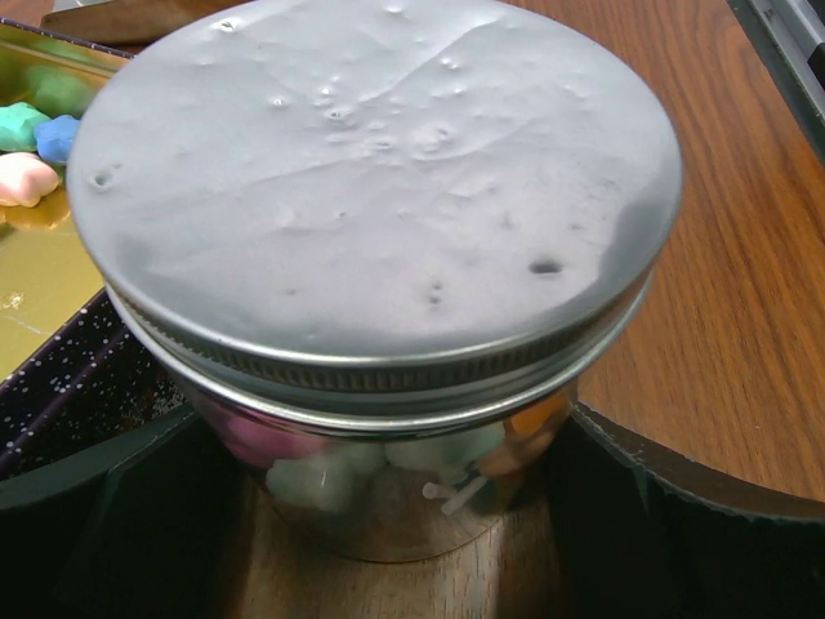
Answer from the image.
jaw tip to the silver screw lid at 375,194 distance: 9.4 centimetres
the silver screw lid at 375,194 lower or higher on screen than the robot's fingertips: higher
